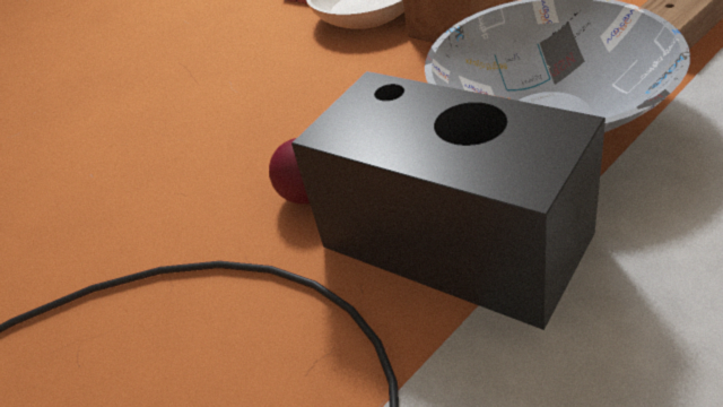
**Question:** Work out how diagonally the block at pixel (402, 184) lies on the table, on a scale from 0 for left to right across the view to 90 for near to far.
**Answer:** 34°

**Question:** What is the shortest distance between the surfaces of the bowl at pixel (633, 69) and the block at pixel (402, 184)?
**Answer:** 10 mm

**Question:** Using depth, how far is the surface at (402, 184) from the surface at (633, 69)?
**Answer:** 171 mm

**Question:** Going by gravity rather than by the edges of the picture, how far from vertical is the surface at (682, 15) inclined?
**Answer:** 90°

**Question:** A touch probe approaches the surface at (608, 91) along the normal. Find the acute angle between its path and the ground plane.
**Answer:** 50°

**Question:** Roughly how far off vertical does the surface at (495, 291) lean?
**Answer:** 0°

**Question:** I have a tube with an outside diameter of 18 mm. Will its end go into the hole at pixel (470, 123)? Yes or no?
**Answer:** Yes

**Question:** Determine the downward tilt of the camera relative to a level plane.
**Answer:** 41°

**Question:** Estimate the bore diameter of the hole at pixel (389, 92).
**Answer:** 14 mm

